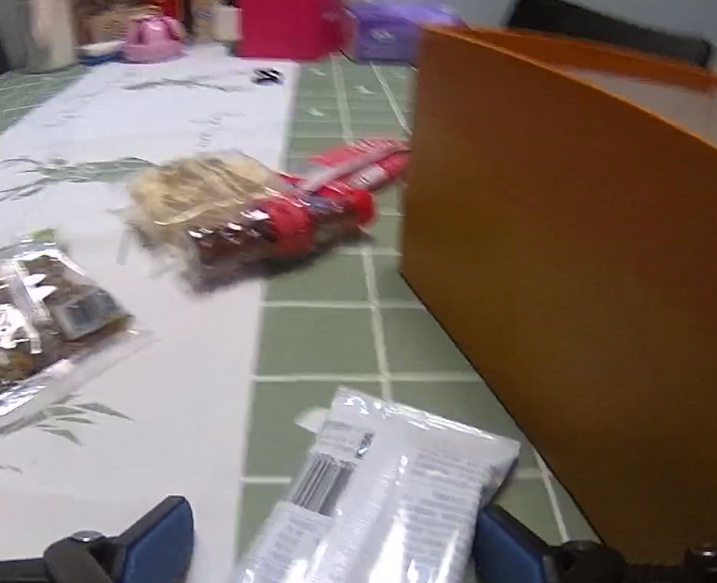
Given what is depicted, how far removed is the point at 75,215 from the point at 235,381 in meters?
0.189

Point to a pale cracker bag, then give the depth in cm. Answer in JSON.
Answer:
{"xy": [198, 189], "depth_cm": 29.1}

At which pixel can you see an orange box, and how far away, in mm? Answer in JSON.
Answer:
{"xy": [689, 289], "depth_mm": 115}

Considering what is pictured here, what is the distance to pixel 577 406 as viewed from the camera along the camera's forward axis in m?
0.159

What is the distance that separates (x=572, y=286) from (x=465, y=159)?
0.067 m

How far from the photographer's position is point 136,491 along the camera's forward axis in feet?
0.519

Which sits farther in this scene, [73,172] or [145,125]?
[145,125]

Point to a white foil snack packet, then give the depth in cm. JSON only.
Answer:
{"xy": [369, 541], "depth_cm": 12.7}

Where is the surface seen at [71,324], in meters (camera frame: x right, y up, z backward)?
(-0.109, -0.010, -0.200)

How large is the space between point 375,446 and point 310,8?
667 mm

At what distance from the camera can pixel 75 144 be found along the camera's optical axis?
0.436 m

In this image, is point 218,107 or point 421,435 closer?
point 421,435

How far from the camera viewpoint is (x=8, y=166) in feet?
1.312

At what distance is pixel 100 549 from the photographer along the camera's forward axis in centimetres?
9.0

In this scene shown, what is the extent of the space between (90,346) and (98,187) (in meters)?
0.182

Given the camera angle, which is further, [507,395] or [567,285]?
[507,395]

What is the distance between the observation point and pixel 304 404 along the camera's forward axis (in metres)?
0.195

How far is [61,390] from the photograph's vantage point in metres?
0.192

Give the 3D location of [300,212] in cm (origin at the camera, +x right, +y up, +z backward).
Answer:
(-2.6, 3.6, -26.1)

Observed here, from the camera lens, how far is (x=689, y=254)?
0.113 metres
